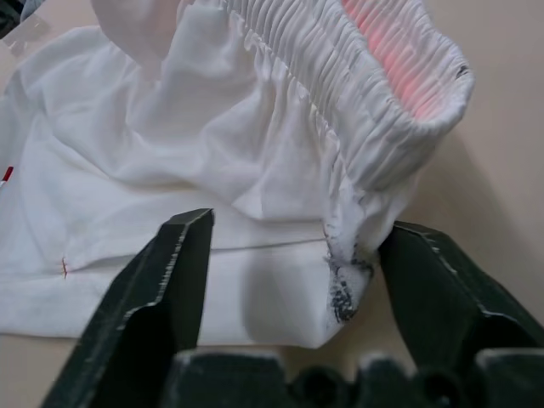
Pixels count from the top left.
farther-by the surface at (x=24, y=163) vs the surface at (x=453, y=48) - 157 mm
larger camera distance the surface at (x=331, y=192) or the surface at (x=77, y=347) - the surface at (x=331, y=192)
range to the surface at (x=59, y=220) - 180 mm
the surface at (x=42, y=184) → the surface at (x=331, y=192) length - 189 mm
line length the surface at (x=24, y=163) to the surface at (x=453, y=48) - 261 mm
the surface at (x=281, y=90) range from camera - 106 mm
